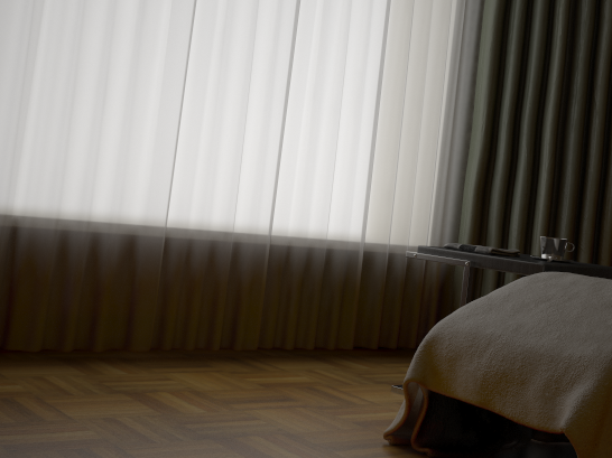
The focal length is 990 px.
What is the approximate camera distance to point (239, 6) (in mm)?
3669

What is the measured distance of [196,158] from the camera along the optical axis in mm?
3615

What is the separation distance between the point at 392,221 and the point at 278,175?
2.13 feet

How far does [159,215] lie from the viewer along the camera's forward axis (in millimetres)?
3524

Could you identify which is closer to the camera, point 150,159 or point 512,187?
point 150,159

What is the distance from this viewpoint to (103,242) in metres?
3.44

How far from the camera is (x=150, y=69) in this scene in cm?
349

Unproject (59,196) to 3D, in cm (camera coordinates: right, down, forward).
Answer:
(-81, -11, 330)

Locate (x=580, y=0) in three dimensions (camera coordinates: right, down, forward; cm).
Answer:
(120, -100, 424)

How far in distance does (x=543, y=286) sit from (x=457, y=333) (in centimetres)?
31

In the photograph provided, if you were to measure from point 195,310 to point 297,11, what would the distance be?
1206mm

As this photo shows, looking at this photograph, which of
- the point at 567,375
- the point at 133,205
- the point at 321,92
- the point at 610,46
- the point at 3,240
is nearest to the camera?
the point at 567,375

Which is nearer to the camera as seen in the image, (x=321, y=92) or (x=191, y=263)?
(x=191, y=263)

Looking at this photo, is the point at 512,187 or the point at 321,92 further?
the point at 512,187

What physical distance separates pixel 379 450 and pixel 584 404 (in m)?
0.67

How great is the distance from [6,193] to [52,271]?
309 millimetres

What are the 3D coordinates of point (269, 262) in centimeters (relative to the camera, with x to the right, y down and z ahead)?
(-14, 13, 388)

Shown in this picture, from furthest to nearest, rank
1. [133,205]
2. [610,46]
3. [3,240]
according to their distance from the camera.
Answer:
[610,46]
[133,205]
[3,240]

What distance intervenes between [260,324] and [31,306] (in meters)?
0.94

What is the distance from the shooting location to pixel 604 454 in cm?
218

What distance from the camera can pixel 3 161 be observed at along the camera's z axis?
3.19m

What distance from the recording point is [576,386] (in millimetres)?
2231

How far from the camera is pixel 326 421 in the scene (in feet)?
9.63
